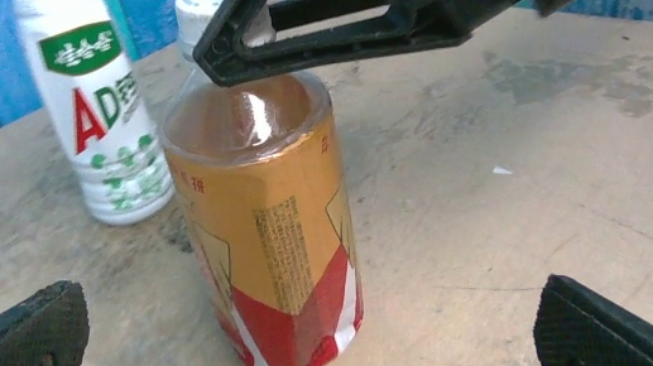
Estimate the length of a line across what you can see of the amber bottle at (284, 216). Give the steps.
True size: about 6.6 cm
Edges: (190, 234), (348, 205)
Size in pixels = sqrt((348 - 190)^2 + (234 - 205)^2) = 161 px
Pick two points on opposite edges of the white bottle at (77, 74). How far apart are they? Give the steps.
True size: about 5.5 cm
Edges: (39, 90), (125, 56)
Size in pixels = sqrt((125 - 39)^2 + (90 - 56)^2) = 92 px
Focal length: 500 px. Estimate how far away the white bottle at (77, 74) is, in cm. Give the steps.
Distance from the camera = focal length * true size / size in pixels = 500 * 5.5 / 92 = 29.9 cm
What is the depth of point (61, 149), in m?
0.468
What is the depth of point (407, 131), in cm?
42.4
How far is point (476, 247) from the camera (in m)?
0.306
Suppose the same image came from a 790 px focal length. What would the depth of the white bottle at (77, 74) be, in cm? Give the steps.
Distance from the camera = focal length * true size / size in pixels = 790 * 5.5 / 92 = 47.2 cm
